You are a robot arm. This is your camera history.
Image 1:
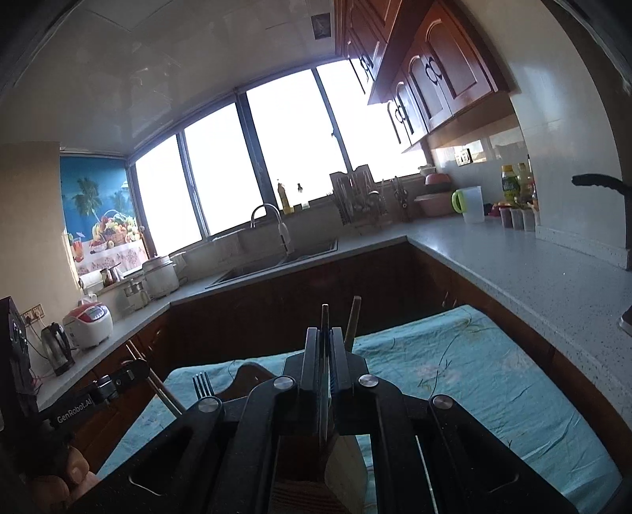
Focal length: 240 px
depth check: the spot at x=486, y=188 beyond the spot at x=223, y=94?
nope

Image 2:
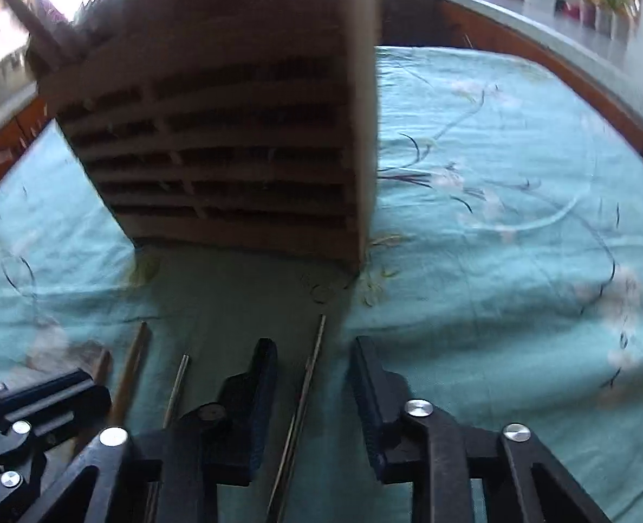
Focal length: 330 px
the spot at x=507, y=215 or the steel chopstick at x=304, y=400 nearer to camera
the steel chopstick at x=304, y=400

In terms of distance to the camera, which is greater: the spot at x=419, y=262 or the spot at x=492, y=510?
The spot at x=419, y=262 is the farther one.

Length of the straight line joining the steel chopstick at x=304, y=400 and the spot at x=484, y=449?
Around 0.07 m.

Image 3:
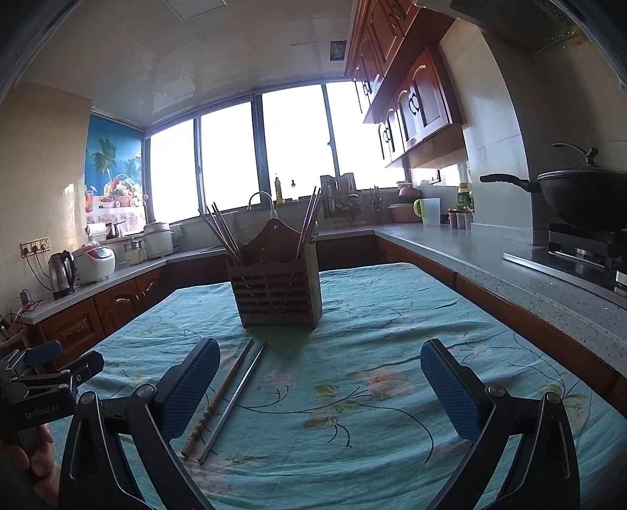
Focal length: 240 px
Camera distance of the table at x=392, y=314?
Depth: 0.39 m.

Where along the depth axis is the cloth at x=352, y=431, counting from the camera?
I'd say 0.17 m.

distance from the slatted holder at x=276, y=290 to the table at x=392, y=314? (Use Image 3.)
I get 0.20 m.

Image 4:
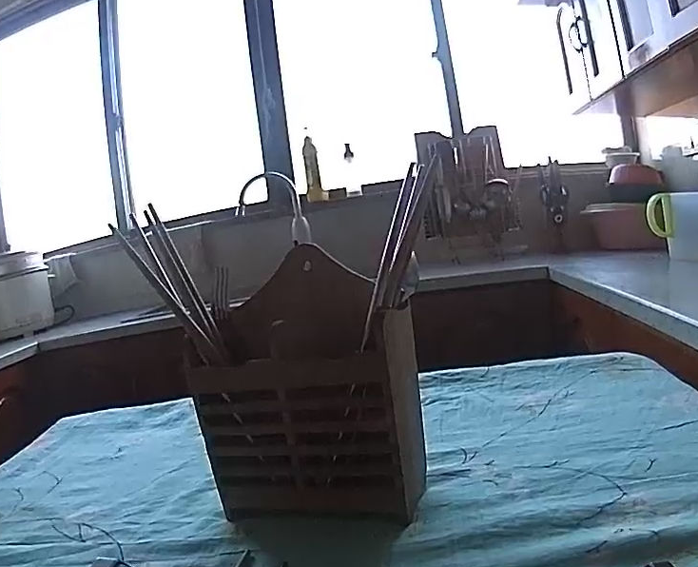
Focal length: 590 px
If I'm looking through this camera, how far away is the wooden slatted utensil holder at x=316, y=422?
That's 0.36 m.

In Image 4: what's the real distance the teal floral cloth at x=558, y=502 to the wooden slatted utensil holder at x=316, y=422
Estimated: 0.17 m.

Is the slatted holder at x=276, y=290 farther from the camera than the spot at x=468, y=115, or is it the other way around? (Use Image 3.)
That would be the spot at x=468, y=115.

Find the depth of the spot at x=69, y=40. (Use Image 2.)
That's 0.09 m.

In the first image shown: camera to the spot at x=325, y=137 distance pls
It's roughly 1.67 m from the lens.

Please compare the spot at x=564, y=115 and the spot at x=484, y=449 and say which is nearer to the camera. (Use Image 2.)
The spot at x=484, y=449, by the look of it.

